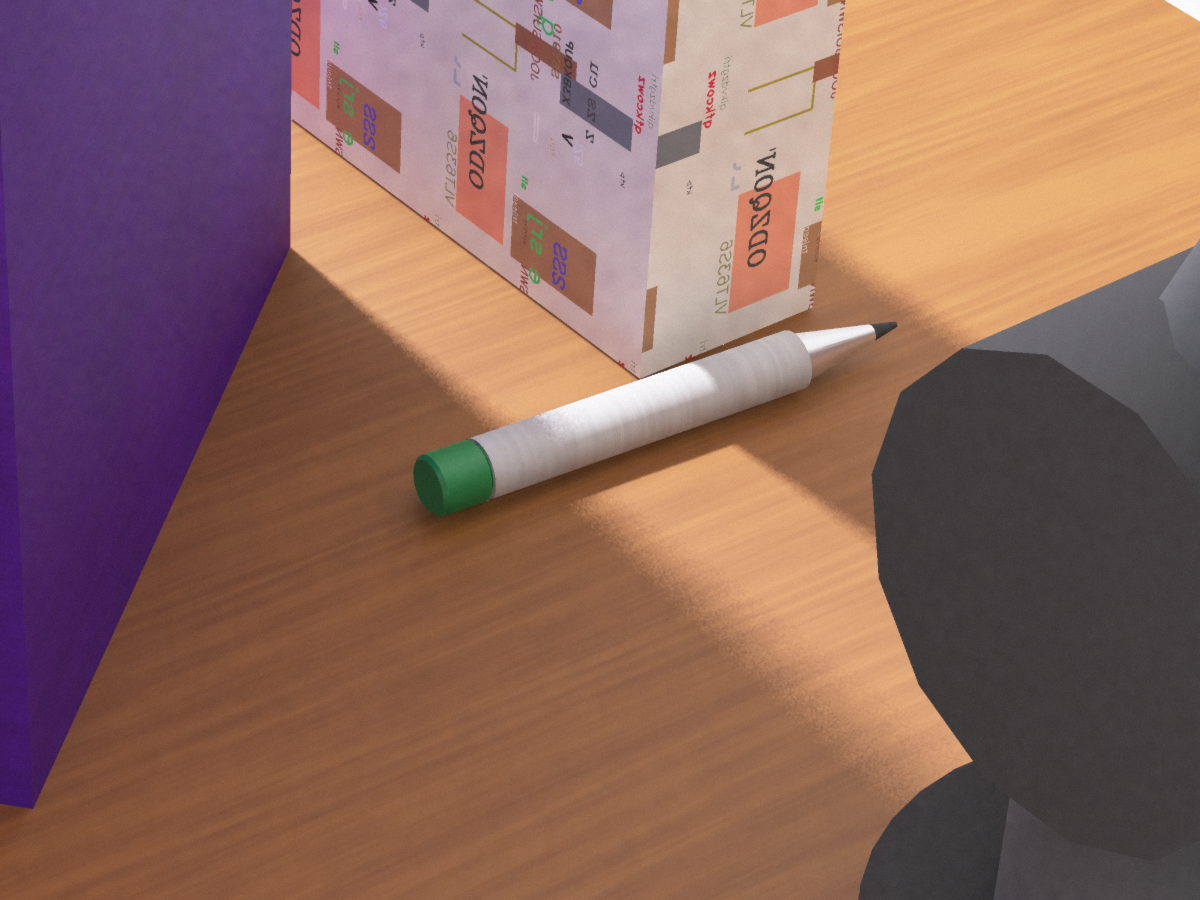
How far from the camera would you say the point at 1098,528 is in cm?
61.5

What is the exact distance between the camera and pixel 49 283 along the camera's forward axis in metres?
0.73

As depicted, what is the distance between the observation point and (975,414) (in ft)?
2.07

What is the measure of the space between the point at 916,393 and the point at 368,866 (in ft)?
0.63

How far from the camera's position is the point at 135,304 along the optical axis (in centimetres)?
80.5

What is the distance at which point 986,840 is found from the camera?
735 mm

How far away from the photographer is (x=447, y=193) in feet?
3.17

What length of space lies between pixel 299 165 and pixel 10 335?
29.8cm

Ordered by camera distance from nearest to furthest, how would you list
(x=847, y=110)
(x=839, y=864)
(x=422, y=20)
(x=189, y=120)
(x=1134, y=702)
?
(x=1134, y=702) → (x=839, y=864) → (x=189, y=120) → (x=422, y=20) → (x=847, y=110)

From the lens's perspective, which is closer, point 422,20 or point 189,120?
point 189,120

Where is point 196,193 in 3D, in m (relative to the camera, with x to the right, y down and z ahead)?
(-0.094, -0.060, 0.848)

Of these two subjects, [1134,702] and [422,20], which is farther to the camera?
[422,20]

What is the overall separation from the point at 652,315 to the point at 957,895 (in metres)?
0.23

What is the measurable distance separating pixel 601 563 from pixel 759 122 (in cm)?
12.3

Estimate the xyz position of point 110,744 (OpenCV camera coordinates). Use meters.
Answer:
(-0.108, 0.065, 0.798)

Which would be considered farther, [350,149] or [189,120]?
[350,149]

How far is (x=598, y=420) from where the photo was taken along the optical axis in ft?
2.90

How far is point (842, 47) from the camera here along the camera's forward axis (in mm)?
1070

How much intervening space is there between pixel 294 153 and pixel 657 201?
0.493 ft

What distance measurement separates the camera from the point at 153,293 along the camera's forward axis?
0.82 metres

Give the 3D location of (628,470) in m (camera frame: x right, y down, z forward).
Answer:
(0.007, 0.005, 0.892)

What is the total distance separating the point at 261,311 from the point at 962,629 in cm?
33.1

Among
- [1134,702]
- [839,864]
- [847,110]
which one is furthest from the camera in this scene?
[847,110]
